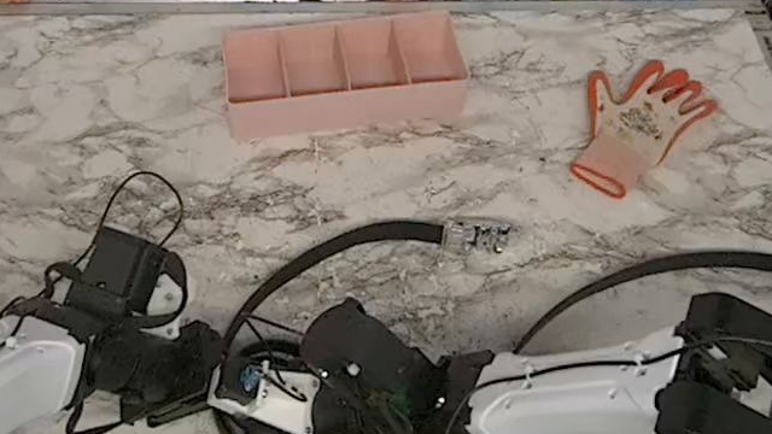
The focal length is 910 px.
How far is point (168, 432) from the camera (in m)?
0.868
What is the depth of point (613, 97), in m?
1.118
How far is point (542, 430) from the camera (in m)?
0.591
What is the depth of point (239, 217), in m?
1.030
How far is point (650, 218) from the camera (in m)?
1.027
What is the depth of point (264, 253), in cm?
99.8
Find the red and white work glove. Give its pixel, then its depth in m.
(630, 133), 1.089 m
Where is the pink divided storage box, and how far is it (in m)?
(357, 70), 1.165 m
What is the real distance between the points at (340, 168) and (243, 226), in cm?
13.4
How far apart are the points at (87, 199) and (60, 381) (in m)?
0.420
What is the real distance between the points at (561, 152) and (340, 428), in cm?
48.0
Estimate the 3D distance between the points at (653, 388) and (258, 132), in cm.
65.8
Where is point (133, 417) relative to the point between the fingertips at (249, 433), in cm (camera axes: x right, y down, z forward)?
-10.1, -2.8, -3.8
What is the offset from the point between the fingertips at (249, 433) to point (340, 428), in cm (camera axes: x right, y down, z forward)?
8.2, -4.2, -10.2
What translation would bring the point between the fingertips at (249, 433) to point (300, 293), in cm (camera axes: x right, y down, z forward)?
4.8, -10.5, 11.6
